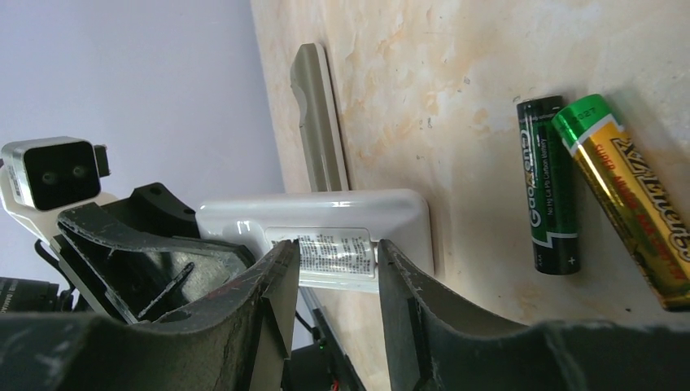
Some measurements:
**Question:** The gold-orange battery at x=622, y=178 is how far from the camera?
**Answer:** The depth is 6.6 centimetres.

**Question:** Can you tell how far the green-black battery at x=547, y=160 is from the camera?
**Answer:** 8.1 centimetres or so.

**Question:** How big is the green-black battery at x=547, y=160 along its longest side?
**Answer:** That's around 4.2 centimetres.

